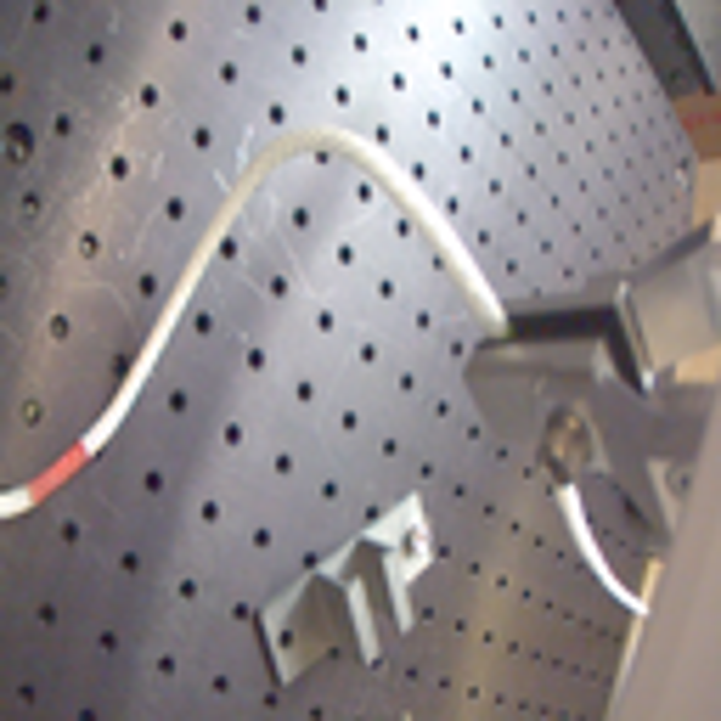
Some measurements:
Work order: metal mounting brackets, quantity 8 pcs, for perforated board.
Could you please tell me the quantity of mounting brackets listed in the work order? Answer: The work order lists 8 pcs of mounting brackets.
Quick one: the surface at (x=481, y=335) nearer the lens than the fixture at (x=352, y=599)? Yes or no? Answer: no
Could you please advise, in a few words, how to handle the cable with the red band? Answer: Gently, without kinking or yanking it
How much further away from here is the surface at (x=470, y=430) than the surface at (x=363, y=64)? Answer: 5.7 cm
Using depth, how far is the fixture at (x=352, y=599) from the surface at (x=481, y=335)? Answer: 13.8 cm
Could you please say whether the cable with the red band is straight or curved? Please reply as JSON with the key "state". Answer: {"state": "curved"}
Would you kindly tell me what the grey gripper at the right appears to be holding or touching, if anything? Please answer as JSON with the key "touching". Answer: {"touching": "white cable"}
